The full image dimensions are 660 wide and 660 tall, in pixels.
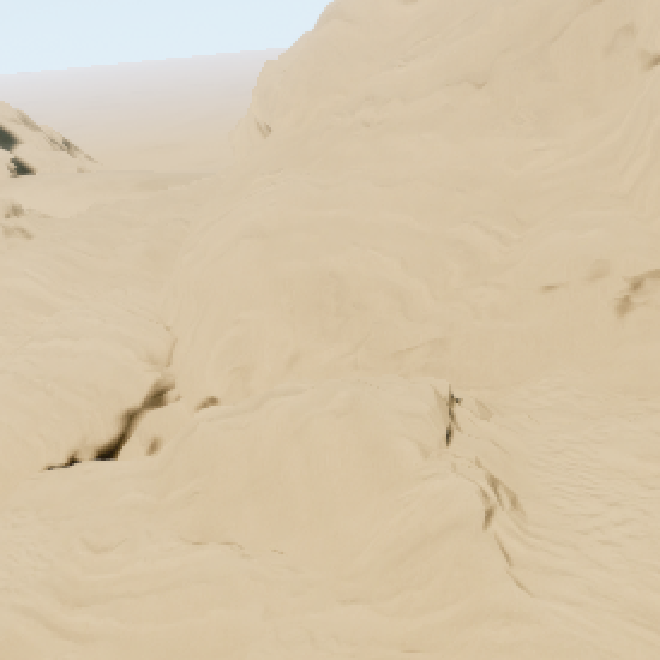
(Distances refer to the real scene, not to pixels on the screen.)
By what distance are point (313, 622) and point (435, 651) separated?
2.81 metres

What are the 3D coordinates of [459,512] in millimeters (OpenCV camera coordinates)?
(2435, 3542, 15217)

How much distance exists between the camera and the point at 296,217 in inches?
1010

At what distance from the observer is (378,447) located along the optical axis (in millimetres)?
17067

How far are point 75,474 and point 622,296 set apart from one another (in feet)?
55.4

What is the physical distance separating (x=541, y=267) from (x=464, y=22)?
10.8m

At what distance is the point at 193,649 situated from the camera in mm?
17269

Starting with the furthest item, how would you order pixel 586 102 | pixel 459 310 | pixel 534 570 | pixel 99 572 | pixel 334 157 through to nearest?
pixel 334 157 > pixel 586 102 > pixel 459 310 > pixel 99 572 > pixel 534 570

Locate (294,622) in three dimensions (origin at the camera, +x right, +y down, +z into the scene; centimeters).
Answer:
(-84, 628, 1647)

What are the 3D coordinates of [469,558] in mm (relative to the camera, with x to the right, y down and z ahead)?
(2581, 4360, 15004)

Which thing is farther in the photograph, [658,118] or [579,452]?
[658,118]

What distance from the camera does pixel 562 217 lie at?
23716mm

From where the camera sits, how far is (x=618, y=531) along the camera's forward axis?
16.2 metres

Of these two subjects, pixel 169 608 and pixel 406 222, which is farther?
pixel 406 222

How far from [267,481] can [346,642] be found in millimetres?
4523

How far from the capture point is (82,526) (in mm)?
20841

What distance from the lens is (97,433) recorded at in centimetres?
2505

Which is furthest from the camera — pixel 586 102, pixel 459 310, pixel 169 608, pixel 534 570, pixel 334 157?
pixel 334 157

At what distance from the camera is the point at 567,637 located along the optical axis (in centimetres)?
1356

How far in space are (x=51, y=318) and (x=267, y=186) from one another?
9.76 meters

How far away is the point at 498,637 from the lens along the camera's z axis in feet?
45.9

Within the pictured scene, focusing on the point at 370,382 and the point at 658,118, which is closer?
the point at 370,382

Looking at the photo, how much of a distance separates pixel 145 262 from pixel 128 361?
964 centimetres
